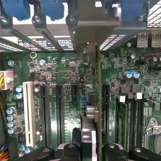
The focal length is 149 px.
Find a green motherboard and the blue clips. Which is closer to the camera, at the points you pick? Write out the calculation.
Green motherboard: pixel (62, 70), depth ~ 19.8 cm
Blue clips: pixel (50, 5), depth ~ 7.7 cm
Comparison: 7.7 < 19.8
Answer: blue clips
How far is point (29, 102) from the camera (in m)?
0.19
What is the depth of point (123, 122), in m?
0.20
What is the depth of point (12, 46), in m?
0.15
